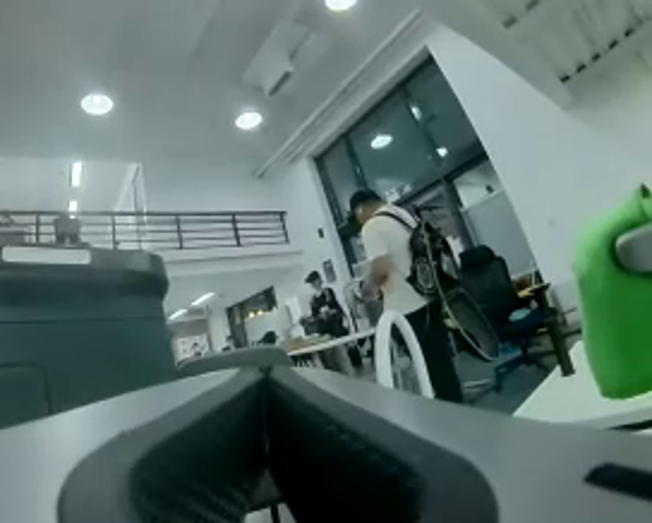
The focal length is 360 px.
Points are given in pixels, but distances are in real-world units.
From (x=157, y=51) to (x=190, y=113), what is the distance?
1.376m

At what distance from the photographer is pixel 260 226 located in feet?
21.777

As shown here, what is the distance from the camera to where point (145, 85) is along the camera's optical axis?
427.4 cm

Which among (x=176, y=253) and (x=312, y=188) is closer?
(x=176, y=253)

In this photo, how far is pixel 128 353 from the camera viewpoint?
20.65 inches

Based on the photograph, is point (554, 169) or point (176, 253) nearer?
point (554, 169)

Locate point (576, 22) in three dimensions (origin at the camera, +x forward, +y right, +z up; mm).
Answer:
(2475, 2282, 1935)

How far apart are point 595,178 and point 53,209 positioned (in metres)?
7.124

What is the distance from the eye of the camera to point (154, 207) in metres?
5.392

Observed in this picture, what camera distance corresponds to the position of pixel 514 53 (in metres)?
2.365

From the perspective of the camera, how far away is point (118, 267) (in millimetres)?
495

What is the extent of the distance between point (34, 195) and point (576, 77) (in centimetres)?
734.0

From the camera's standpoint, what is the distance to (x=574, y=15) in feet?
7.758

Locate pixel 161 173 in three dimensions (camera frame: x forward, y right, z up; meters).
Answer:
(5.622, -2.803, 1.462)

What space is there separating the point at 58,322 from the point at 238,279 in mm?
6009

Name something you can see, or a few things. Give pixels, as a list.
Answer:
- cloth (638, 303)

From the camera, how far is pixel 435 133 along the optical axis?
4944mm

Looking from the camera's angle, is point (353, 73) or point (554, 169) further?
point (353, 73)
